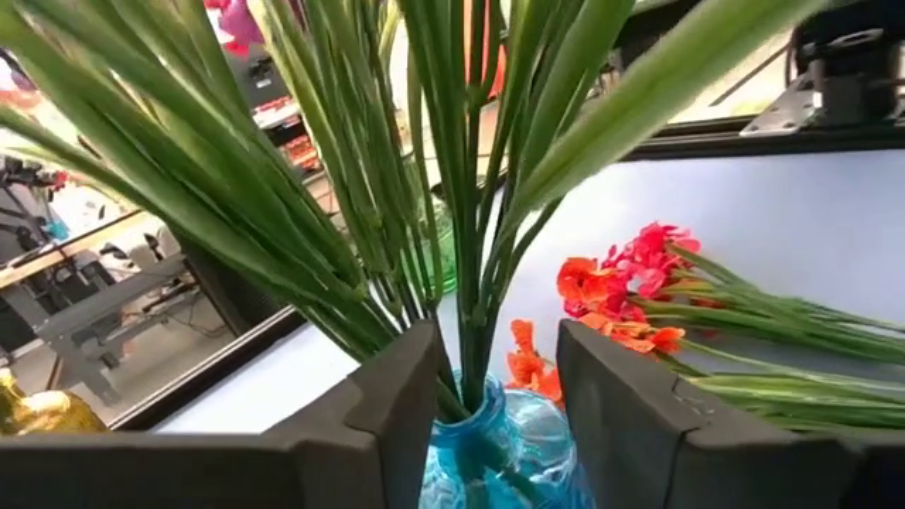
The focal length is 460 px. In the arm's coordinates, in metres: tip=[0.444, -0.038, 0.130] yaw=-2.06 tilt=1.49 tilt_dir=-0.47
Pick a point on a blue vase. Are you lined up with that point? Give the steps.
Blue vase: at (501, 454)
Going straight down, the gripper lands at: (544, 487)
Error right in the picture ≈ -0.010 m
Error up in the picture ≈ 0.007 m
Picture right, in the arm's axes = (cos(yaw), sin(yaw)) = (cos(-2.06), sin(-2.06)) = (-0.470, -0.883)
Picture up, in the arm's axes = (-sin(yaw), cos(yaw)) = (0.883, -0.470)
Move = error right · picture right + error up · picture up = -0.010 · (-0.470, -0.883) + 0.007 · (0.883, -0.470) = (0.011, 0.006) m
Target = tip + move = (0.444, -0.038) + (0.011, 0.006) = (0.455, -0.032) m
Length of the move = √(0.011² + 0.006²) = 0.013 m
Lined up (within 0.02 m)? 0.013 < 0.02, so yes
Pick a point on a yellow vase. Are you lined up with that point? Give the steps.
Yellow vase: at (51, 410)
Going straight down, the gripper lands at: (544, 487)
Error right in the picture ≈ -0.298 m
Error up in the picture ≈ 0.129 m
Picture right, in the arm's axes = (cos(yaw), sin(yaw)) = (cos(-2.06), sin(-2.06)) = (-0.470, -0.883)
Picture up, in the arm's axes = (-sin(yaw), cos(yaw)) = (0.883, -0.470)
Move = error right · picture right + error up · picture up = -0.298 · (-0.470, -0.883) + 0.129 · (0.883, -0.470) = (0.254, 0.203) m
Target = tip + move = (0.444, -0.038) + (0.254, 0.203) = (0.698, 0.165) m
Length of the move = √(0.254² + 0.203²) = 0.325 m
Lined up (within 0.02 m)? 0.325 ≥ 0.02, so no
